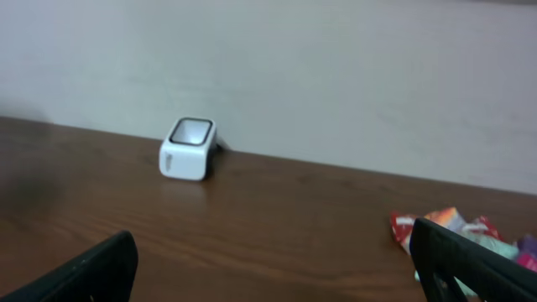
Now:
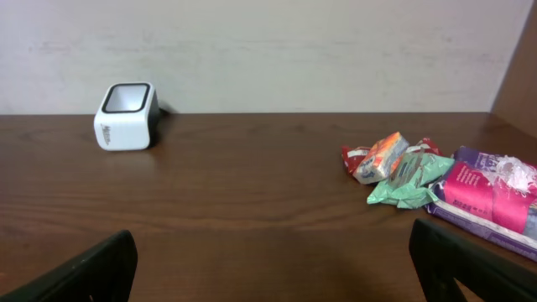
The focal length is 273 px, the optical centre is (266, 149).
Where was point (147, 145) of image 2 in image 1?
[201, 178]
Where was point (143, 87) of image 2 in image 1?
[207, 124]
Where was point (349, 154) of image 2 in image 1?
[398, 221]
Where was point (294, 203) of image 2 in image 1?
[337, 263]
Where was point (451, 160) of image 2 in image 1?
[514, 249]
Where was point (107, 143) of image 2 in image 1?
[168, 169]
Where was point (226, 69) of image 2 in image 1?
[284, 117]
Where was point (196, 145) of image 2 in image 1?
[246, 185]
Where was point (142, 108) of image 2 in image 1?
[203, 143]
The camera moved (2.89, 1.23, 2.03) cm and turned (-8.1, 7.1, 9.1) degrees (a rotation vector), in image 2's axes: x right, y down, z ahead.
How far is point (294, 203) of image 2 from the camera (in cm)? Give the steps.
Same point in image 1: (337, 263)
Lens distortion: small
Without the rotation = (337, 263) rotated by (8.1, -7.1, -9.1) degrees = (313, 209)
Disparity in x = 313 − 294 = 19 px
Pixels from centre = 313 − 266 = 47 px
Depth = (focal length × move right − pixels from centre × move ahead) / disparity = (273 × 2.89 − 47 × 2.03) / 19 = (788.97 − 95.41) / 19 = 693.56 / 19 = 36.5 cm
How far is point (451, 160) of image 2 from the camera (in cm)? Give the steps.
Same point in image 1: (514, 249)
Lens distortion: small
Without the rotation = (514, 249) rotated by (8.1, -7.1, -9.1) degrees = (460, 168)
Disparity in x = 460 − 451 = 9 px, too small to triangulate
Depth ≈ 36.5 cm
